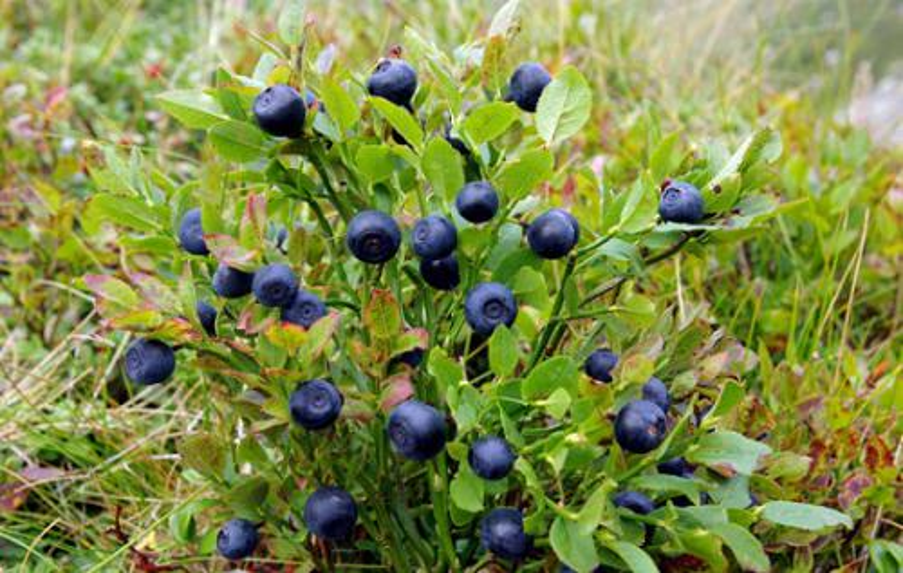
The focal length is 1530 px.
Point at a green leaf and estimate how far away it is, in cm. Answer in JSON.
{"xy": [804, 516], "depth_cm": 24.2}
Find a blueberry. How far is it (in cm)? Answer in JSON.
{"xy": [416, 431], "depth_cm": 23.0}
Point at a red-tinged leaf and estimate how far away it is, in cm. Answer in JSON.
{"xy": [253, 221], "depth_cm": 23.6}
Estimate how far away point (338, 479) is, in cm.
25.3
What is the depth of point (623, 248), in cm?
24.4
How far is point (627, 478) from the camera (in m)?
0.238
